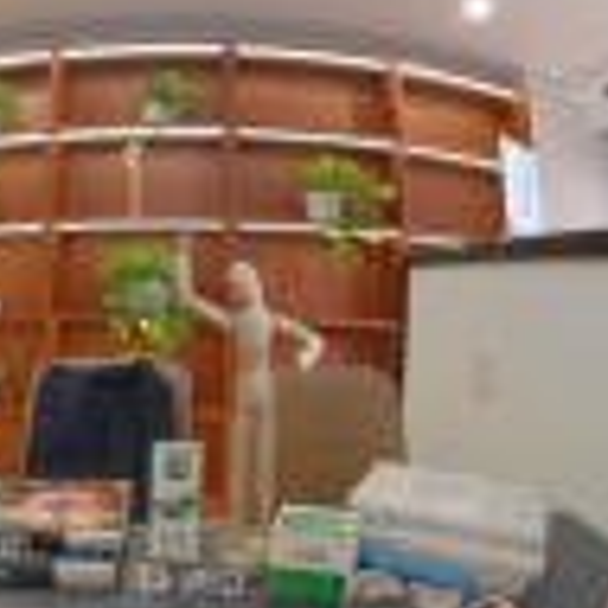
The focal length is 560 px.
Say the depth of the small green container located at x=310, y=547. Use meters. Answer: Seen from the camera, the small green container located at x=310, y=547 lies at a depth of 0.49 meters.
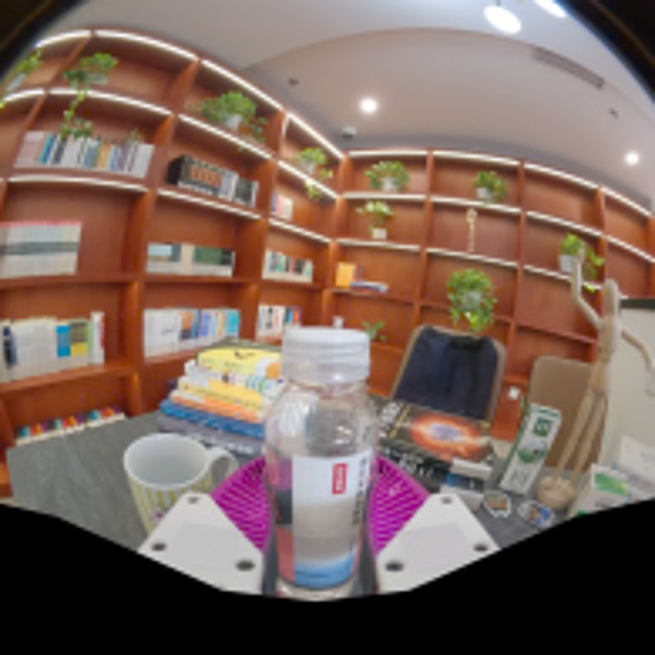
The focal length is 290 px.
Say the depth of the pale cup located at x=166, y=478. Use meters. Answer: Seen from the camera, the pale cup located at x=166, y=478 lies at a depth of 0.22 meters.
